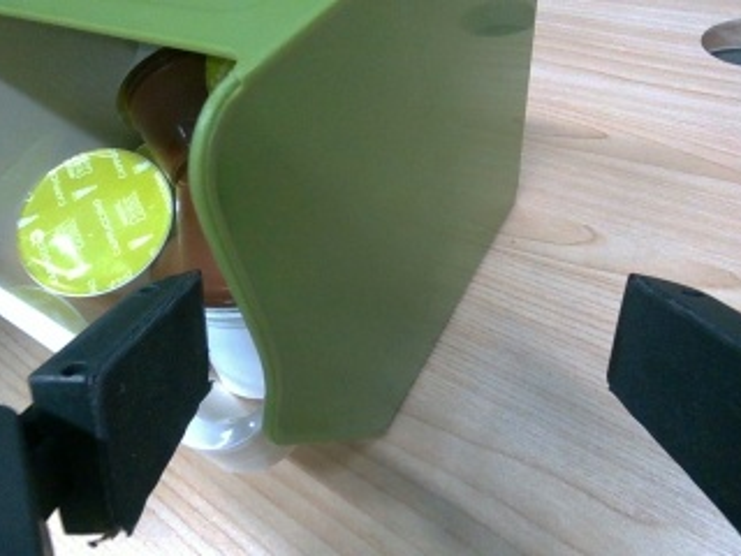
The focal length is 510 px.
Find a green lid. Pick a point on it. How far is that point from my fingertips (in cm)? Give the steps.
Where the fingertips would meet: at (397, 306), depth: about 11.2 cm
Green lid: at (93, 223), depth: about 16.4 cm
Ahead = object depth - fingertip depth = 16.4 - 11.2 = 5.2 cm
Right of the fingertips: about -9.5 cm
Down from the fingertips: about -2.4 cm
Total distance = sqrt(ahead^2 + right^2 + down^2) = sqrt(5.2^2 + (-9.5)^2 + (-2.4)^2) = 11.1 cm
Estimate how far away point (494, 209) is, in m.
0.190
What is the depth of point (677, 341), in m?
0.077
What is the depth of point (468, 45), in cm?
11.9
